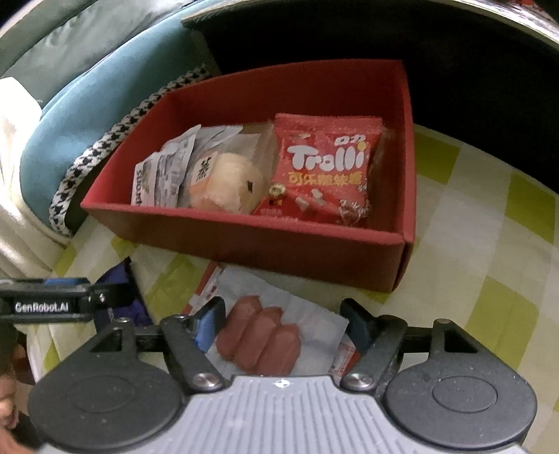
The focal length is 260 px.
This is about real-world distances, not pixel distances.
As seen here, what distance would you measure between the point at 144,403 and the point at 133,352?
2.4 centimetres

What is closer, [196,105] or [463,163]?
[463,163]

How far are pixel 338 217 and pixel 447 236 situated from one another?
85 mm

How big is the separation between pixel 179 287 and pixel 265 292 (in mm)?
90

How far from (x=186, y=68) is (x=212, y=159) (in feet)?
0.820

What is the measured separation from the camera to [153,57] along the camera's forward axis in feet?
0.846

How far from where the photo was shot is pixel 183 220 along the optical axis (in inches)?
5.75

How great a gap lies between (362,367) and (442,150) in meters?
0.210

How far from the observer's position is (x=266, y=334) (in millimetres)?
140

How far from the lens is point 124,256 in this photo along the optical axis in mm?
242

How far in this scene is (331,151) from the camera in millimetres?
165

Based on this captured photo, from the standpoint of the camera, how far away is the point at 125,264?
222 millimetres

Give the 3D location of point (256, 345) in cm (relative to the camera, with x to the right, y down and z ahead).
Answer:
(-1.4, 5.8, 13.8)

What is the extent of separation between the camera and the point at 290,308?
148 millimetres

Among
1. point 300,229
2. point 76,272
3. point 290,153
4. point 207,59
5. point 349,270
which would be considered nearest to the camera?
point 300,229

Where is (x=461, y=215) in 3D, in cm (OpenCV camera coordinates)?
(13.2, -1.9, 15.8)

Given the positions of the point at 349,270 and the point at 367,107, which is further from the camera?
the point at 367,107

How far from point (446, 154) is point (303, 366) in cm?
20.5

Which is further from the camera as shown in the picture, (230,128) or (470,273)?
(230,128)

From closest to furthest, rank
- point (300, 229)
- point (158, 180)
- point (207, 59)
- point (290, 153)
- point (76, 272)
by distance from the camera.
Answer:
point (300, 229), point (290, 153), point (158, 180), point (76, 272), point (207, 59)

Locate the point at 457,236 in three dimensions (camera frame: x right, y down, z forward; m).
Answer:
(0.124, -0.004, 0.153)

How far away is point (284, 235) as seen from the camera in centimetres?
12.2

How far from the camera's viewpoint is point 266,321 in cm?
14.1
